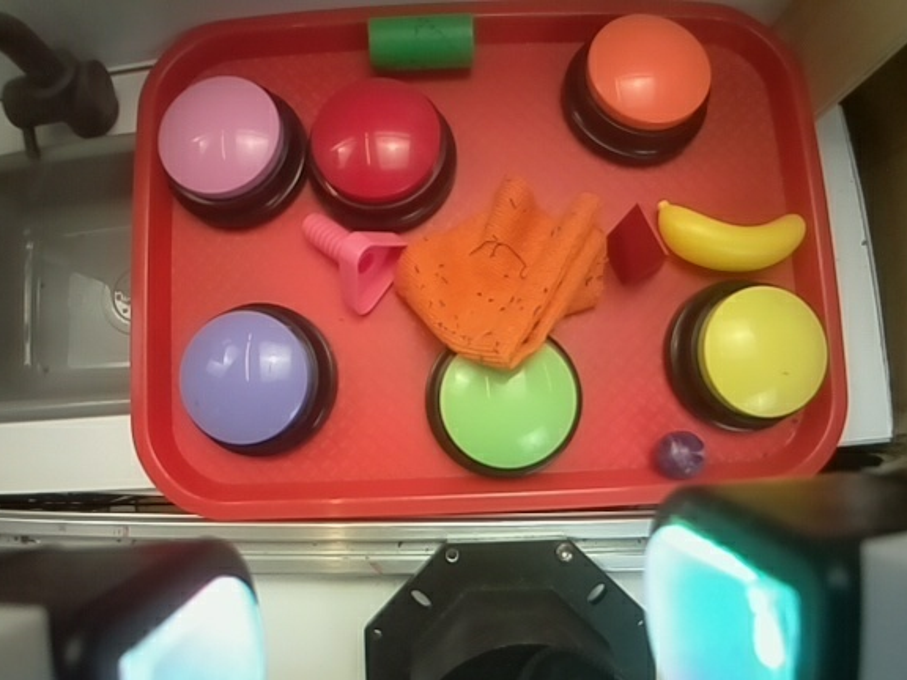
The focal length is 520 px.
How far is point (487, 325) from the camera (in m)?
0.255
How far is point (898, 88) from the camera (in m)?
0.301
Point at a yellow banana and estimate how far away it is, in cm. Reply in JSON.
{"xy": [731, 241], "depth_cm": 28.3}
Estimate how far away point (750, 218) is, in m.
0.310
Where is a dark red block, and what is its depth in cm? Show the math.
Location: (635, 246)
Edges: (617, 223), (649, 277)
Span in the image = √((649 − 617)² + (277 − 223)²) = 63 px
Physical span ≈ 3.4 cm
Distance = focal length × physical span ÷ span in the image = 520 × 3.4 ÷ 63 = 28.1 cm
